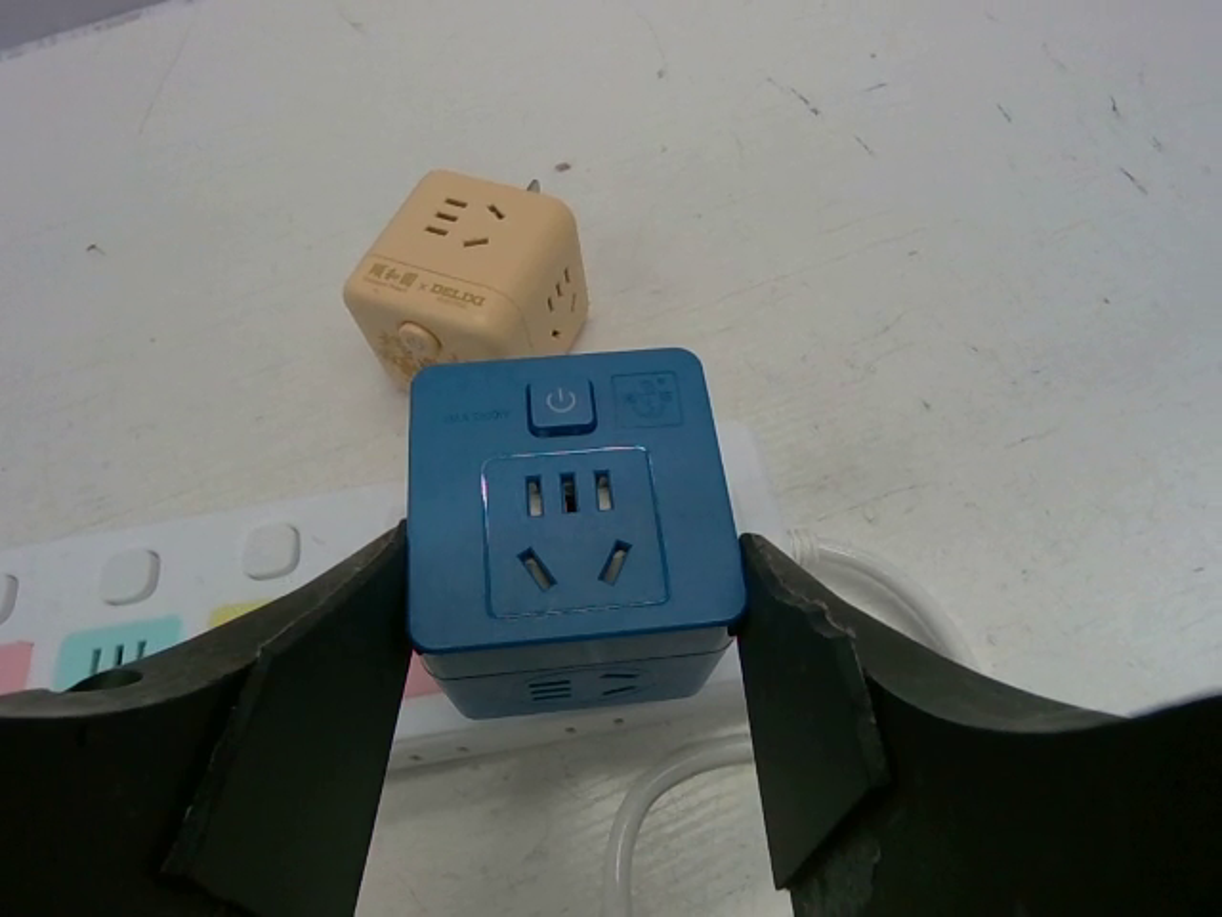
(1) Is a gripper opening of 0.027 metres wide enough to fit around the blue cube plug at (575,568)?
Solution: No
(2) How do I get the blue cube plug at (575,568) to the location of the white power strip at (90,602)? Answer in camera directions: left/right, up/down, forward/back. (Unit: meters) Count right and down and forward as positive.
Solution: (-0.144, +0.021, +0.083)
